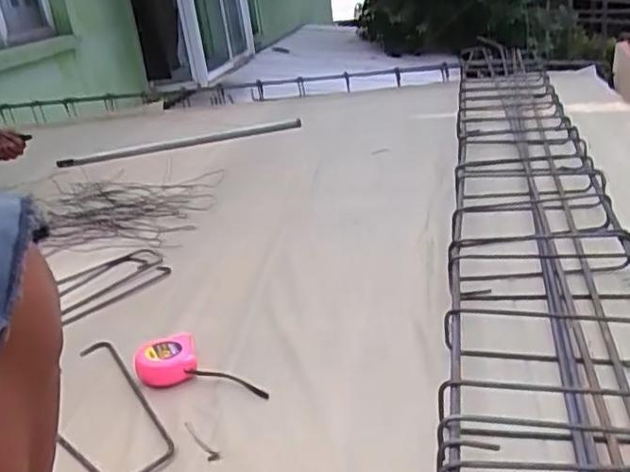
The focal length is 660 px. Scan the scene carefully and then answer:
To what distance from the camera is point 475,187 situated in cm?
161.8

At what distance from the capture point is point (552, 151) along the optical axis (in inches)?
73.30

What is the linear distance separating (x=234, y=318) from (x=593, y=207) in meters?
0.834

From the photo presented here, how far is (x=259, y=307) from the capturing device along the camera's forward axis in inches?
47.45

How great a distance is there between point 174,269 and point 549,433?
869 millimetres

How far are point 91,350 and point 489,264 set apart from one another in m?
0.718

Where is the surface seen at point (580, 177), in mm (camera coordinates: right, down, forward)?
(611, -134, 1511)

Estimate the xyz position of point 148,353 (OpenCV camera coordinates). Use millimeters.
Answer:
(-256, 181, 1010)

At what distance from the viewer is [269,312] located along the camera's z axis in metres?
1.185

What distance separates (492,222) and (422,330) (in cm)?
58.2

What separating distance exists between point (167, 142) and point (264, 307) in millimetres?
1638

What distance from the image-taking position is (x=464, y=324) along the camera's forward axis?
983mm

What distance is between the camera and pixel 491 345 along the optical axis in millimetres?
980

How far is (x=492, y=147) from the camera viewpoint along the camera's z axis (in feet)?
6.590

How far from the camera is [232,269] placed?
1.318 m

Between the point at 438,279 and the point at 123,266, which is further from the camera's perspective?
the point at 123,266

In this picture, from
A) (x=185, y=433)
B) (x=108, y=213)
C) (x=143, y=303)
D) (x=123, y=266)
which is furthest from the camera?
(x=108, y=213)

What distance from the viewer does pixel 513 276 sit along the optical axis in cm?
119.6

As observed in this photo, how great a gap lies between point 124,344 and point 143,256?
34.6cm

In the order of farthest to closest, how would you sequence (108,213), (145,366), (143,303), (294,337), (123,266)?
(108,213) → (123,266) → (143,303) → (294,337) → (145,366)

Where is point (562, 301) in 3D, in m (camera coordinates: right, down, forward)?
(0.416, 0.110, 1.103)

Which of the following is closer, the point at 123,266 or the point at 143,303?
the point at 143,303

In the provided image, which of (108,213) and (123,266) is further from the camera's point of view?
(108,213)
